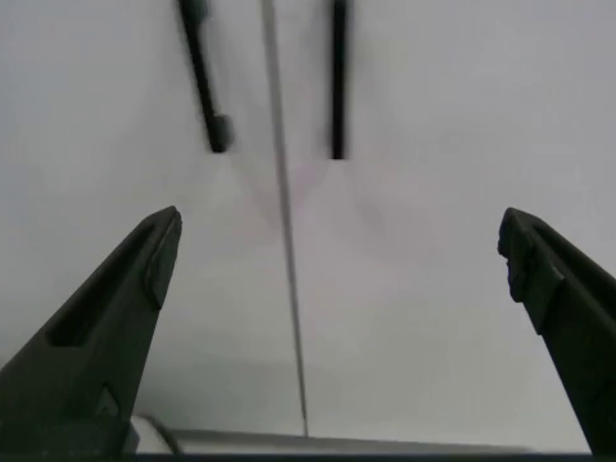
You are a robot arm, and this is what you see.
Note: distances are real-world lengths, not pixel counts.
point x=5, y=226 / point x=512, y=40 distance: 404 millimetres
depth reading for point x=48, y=271: 390 millimetres
less depth (point x=453, y=243 vs point x=240, y=76): point x=240, y=76
line length point x=261, y=308 to point x=453, y=243: 185 millimetres
est. distance point x=48, y=271 to point x=551, y=155: 427 millimetres
lens-to-point x=551, y=155 distance: 268 millimetres
depth to point x=5, y=226: 356 millimetres
depth to point x=512, y=40: 224 millimetres
